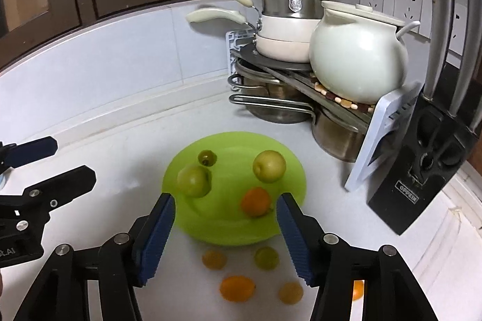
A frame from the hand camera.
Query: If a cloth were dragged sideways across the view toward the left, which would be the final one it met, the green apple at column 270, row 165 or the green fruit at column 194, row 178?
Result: the green fruit
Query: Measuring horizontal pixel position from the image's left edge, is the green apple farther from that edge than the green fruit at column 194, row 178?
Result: yes
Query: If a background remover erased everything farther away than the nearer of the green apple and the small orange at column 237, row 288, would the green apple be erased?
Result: yes
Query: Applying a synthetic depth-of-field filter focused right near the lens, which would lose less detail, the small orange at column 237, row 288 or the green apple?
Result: the small orange
